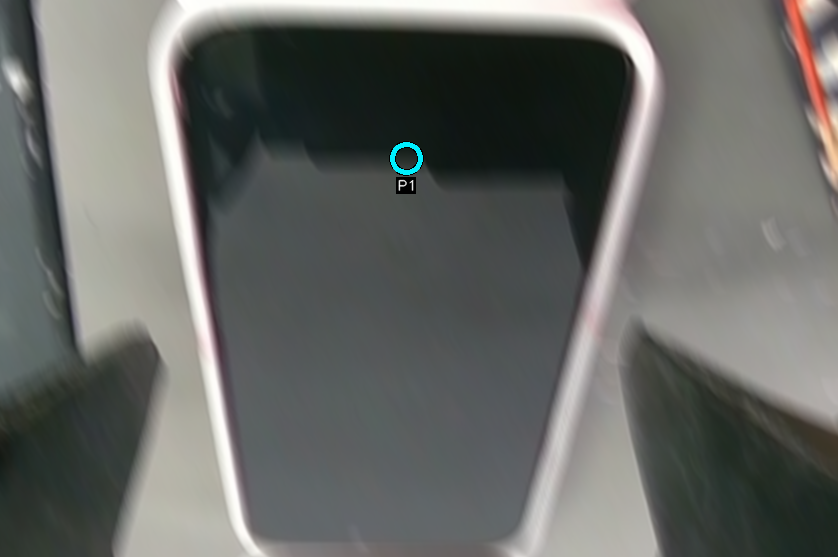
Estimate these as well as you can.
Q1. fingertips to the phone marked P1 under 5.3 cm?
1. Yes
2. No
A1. 1

